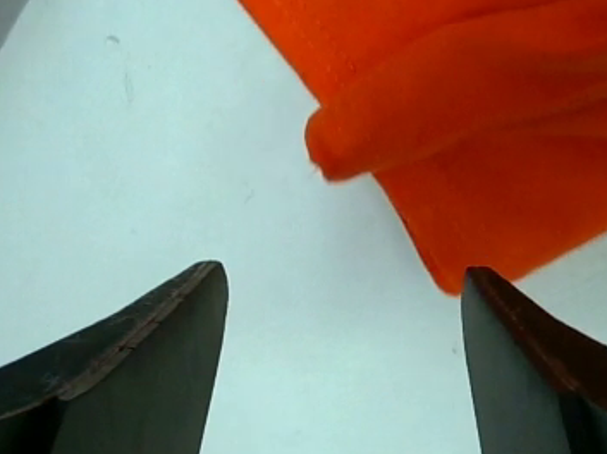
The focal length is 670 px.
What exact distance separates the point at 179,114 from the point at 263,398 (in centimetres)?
11.9

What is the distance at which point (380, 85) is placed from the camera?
16.8 cm

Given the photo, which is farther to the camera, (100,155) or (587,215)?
(100,155)

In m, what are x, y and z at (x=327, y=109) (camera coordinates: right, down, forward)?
(0.007, -0.031, 0.177)

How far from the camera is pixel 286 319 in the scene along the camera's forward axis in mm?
250

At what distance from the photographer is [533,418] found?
8.4cm

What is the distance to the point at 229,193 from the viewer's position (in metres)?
0.234

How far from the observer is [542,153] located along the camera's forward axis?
0.172m

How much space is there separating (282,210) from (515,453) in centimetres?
14.4

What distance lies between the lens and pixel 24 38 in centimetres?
24.3

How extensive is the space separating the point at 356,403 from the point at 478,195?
0.107 metres

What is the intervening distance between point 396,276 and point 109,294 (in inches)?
5.09

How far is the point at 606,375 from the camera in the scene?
81 mm

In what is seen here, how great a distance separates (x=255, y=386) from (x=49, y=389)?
0.645 ft

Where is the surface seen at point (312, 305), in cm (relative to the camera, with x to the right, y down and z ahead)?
(0.3, 2.8, 24.2)

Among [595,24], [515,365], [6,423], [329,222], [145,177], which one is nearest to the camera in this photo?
[6,423]

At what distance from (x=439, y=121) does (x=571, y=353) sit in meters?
0.086

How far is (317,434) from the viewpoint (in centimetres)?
27.2

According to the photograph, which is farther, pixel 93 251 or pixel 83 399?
pixel 93 251

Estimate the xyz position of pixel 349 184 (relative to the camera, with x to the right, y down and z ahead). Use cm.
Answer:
(1.5, -1.3, 21.2)

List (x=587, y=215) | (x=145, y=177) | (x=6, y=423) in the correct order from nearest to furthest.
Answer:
1. (x=6, y=423)
2. (x=587, y=215)
3. (x=145, y=177)

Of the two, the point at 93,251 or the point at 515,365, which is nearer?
the point at 515,365

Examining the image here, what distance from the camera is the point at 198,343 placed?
0.425ft
